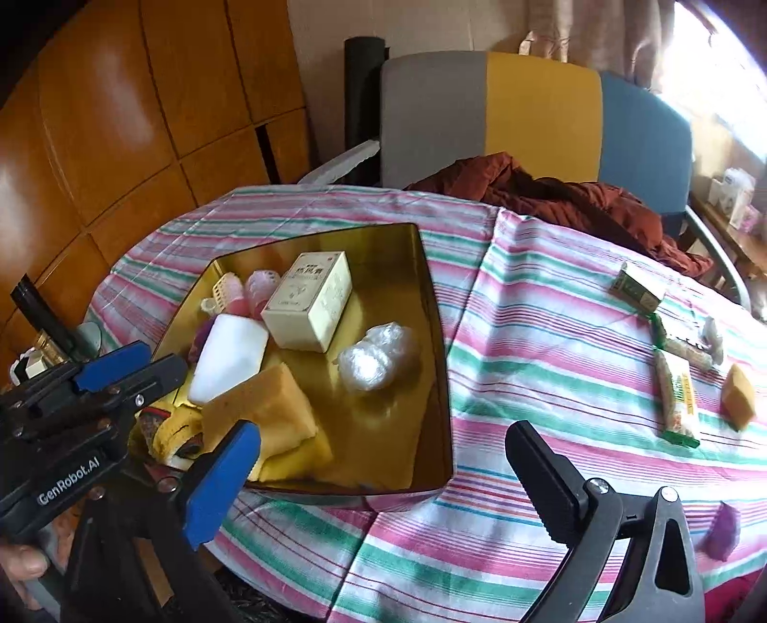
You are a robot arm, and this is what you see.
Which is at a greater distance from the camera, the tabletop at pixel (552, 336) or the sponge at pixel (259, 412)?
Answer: tabletop
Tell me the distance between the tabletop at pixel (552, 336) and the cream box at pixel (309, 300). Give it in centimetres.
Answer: 23.0
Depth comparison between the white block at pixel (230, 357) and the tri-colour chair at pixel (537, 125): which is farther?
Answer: tri-colour chair
